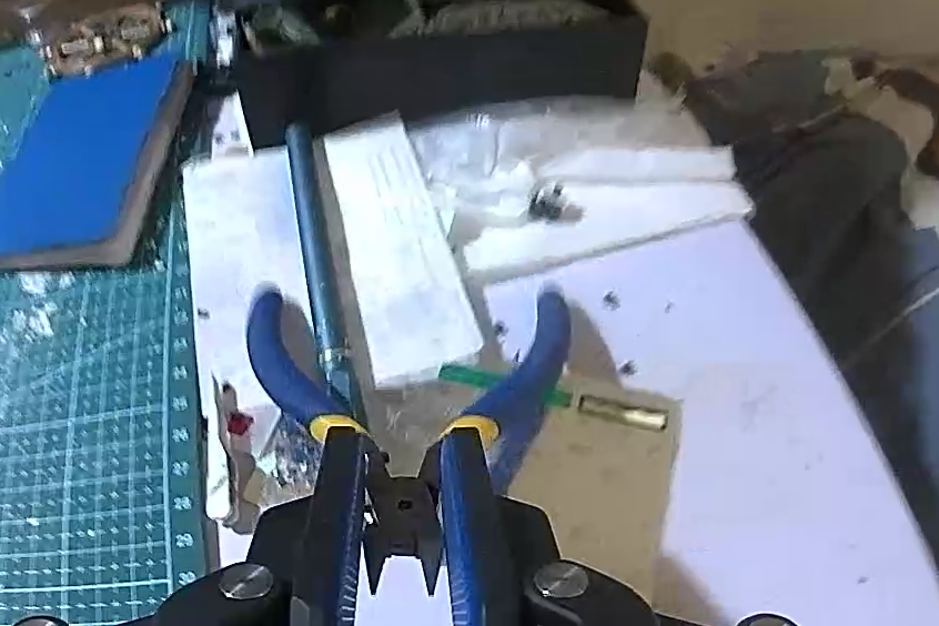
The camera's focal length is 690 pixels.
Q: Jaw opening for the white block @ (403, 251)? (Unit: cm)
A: approx. 3 centimeters
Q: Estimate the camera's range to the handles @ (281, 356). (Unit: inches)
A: approx. 7 inches
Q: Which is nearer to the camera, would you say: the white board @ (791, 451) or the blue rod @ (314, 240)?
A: the white board
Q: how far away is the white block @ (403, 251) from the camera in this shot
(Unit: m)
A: approx. 0.21 meters
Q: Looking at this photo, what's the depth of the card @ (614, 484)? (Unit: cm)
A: approx. 16 centimeters
